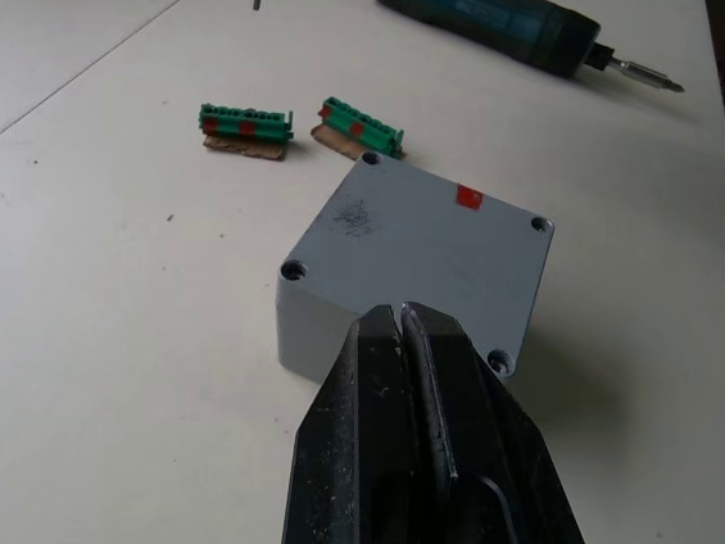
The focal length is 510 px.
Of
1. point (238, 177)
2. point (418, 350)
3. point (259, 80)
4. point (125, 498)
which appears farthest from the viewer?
point (259, 80)

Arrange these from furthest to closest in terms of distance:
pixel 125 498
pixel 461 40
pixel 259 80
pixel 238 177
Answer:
pixel 461 40
pixel 259 80
pixel 238 177
pixel 125 498

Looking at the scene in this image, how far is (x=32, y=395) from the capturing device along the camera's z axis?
17.6 centimetres

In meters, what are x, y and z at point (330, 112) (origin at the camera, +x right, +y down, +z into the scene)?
(-0.018, -0.086, 0.274)

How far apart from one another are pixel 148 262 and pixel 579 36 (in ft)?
0.979

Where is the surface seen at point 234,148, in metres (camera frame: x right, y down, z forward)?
(-0.067, -0.065, 0.264)

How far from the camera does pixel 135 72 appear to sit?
295 millimetres

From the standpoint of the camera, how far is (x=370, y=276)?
0.519ft

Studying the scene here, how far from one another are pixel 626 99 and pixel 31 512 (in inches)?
15.83

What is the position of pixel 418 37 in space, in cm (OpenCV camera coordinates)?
(4.0, -16.7, 36.2)

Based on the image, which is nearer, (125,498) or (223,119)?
(125,498)

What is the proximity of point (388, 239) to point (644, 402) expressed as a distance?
0.442 ft

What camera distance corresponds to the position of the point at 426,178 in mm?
190

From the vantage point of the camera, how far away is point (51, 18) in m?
0.316

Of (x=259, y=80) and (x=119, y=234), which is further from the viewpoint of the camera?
(x=259, y=80)

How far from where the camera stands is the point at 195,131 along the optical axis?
0.271 m

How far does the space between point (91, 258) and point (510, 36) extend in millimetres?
296

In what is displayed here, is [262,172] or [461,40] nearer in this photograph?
[262,172]

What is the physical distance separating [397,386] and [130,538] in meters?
0.136

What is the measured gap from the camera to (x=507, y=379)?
0.136 metres

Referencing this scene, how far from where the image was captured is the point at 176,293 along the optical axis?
0.688 ft

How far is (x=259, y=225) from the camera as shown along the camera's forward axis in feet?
0.785

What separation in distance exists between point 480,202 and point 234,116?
0.479ft
